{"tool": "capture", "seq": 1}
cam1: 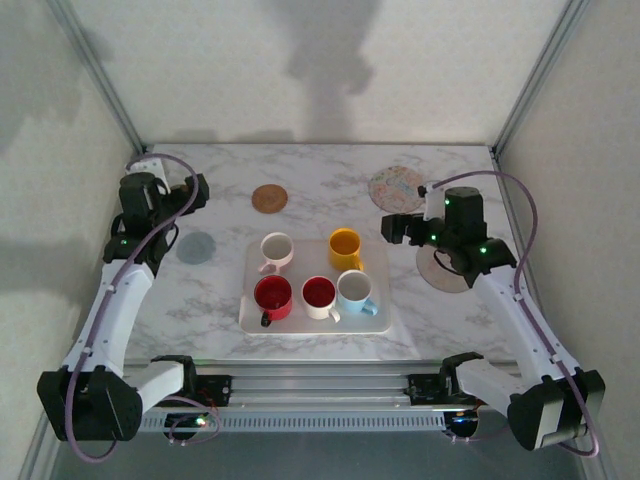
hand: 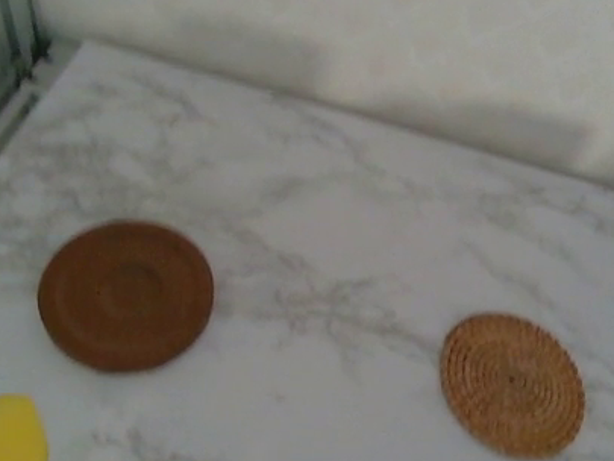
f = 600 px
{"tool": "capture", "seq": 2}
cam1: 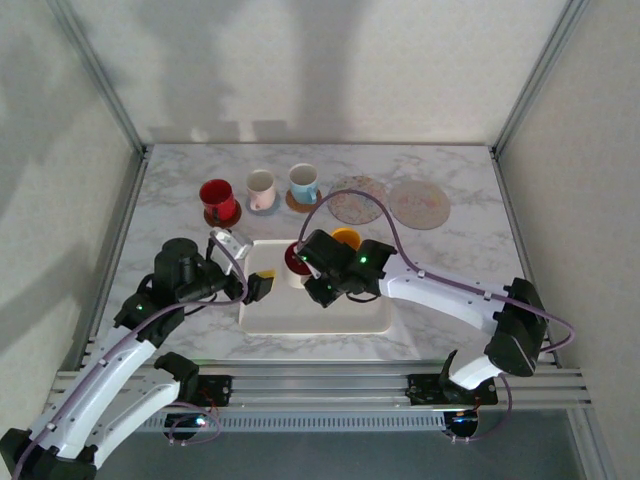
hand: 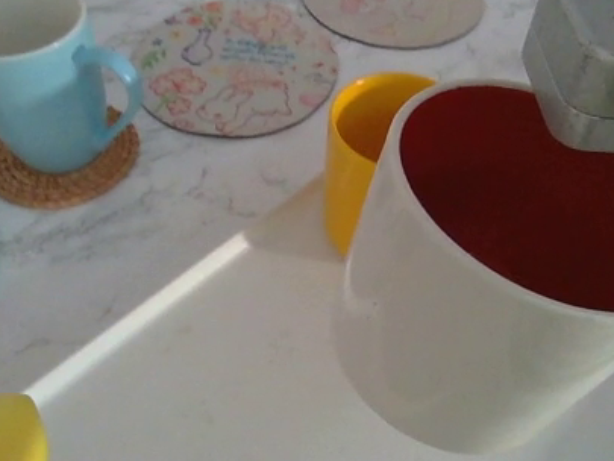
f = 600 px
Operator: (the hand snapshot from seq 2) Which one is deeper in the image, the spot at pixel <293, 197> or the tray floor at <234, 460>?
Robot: the spot at pixel <293, 197>
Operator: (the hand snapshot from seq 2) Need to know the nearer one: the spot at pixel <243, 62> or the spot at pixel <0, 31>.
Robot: the spot at pixel <0, 31>
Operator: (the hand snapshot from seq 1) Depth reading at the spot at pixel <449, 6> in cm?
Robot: 45.4 centimetres
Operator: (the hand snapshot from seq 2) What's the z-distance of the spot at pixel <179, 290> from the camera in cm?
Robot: 36.5 centimetres
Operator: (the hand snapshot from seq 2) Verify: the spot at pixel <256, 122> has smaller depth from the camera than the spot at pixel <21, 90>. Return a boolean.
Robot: false
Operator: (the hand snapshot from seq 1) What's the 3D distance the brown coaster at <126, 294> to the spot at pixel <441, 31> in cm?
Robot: 31.2 centimetres
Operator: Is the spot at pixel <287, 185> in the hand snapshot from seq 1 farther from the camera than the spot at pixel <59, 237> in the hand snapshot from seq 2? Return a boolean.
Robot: true
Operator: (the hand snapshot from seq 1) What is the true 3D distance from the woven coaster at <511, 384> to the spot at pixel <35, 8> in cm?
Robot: 50.1 centimetres
